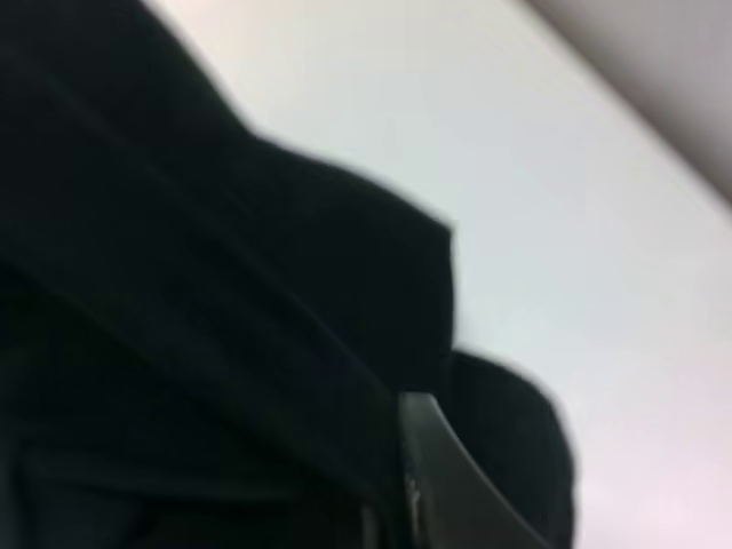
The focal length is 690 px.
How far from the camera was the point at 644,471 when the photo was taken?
1.189 ft

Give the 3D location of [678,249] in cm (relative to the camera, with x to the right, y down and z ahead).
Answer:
(16.5, -1.3, 37.3)

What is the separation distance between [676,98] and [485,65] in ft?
0.382

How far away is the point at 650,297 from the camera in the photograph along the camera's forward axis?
36.6cm

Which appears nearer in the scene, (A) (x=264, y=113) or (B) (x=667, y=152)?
(A) (x=264, y=113)

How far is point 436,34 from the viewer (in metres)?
0.333

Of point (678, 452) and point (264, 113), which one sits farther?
point (678, 452)

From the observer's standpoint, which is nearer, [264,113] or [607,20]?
[264,113]

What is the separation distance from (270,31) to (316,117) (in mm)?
41

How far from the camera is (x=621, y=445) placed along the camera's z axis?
35.8cm

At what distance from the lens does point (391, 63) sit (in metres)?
0.325

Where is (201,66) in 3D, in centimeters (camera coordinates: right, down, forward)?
(-7.0, -8.7, 29.4)

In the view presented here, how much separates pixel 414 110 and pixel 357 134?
0.031m

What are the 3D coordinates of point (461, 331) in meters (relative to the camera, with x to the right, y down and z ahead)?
(0.044, 0.027, 0.332)

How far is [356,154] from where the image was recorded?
31.8 centimetres

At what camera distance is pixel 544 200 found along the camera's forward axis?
1.144 feet

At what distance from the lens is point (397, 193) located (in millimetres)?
325

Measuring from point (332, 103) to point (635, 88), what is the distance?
169 mm

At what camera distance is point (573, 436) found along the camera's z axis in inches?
13.75

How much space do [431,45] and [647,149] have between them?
0.130 meters

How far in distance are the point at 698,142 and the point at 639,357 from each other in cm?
12.4
